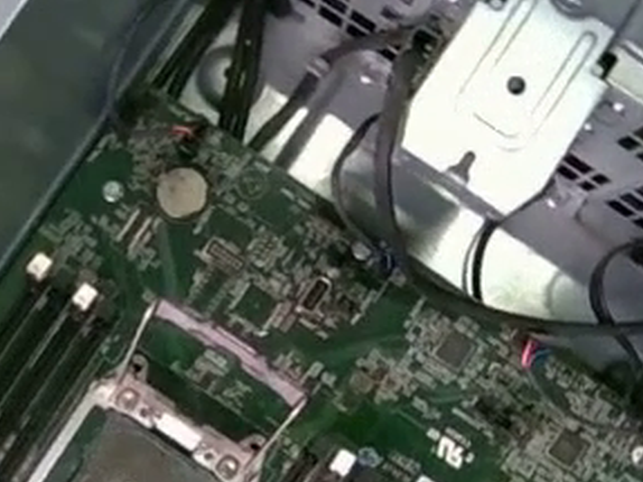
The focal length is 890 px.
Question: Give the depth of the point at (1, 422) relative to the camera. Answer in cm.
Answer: 32.8 centimetres

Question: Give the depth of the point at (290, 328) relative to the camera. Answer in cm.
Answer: 34.8 centimetres

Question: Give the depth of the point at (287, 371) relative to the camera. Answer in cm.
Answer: 34.5 centimetres

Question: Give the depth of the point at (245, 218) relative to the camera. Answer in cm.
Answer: 35.3 centimetres

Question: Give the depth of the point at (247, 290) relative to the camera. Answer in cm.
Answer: 34.9 centimetres

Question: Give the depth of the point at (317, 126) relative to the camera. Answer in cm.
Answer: 37.4 centimetres

